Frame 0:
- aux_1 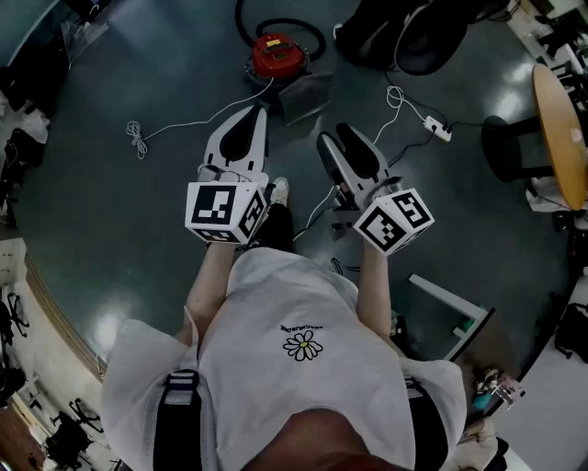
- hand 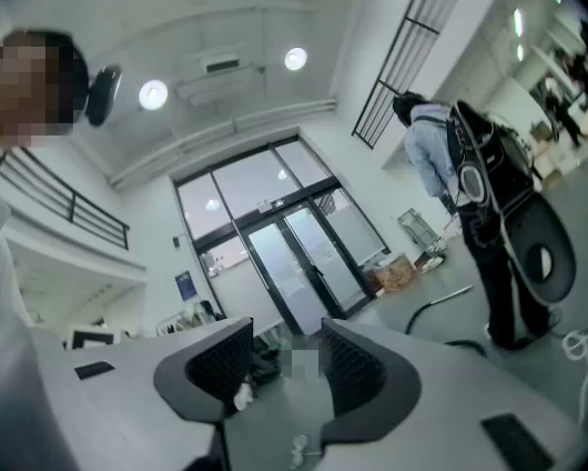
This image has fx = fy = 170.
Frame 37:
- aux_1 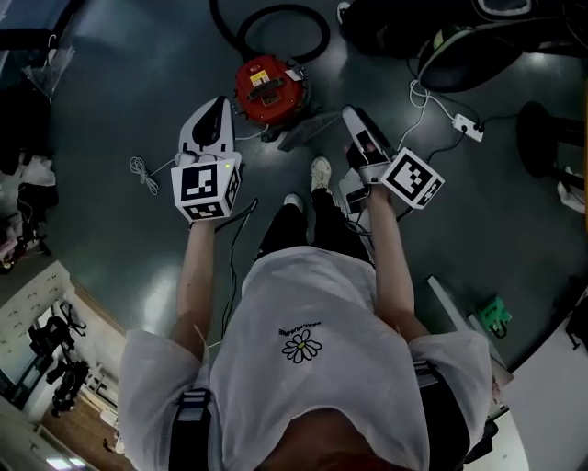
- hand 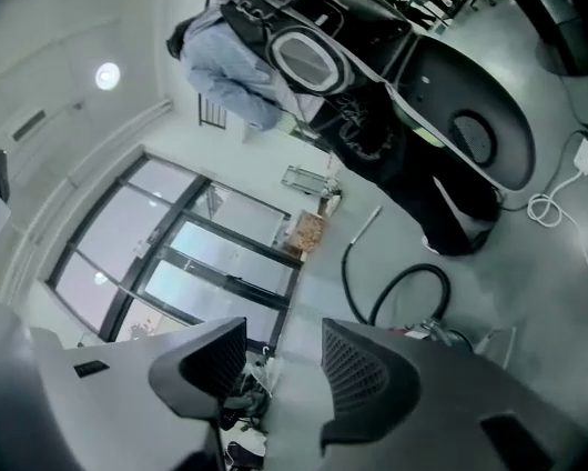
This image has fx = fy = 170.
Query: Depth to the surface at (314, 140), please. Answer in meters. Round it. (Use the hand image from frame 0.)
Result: 3.9
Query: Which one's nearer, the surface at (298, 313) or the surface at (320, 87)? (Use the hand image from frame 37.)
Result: surface at (320, 87)
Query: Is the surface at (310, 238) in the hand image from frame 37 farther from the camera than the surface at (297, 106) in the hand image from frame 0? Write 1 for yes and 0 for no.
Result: 0
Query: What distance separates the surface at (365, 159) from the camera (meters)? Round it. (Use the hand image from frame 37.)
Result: 0.5
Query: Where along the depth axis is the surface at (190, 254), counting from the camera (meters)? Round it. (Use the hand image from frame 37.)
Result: 2.5
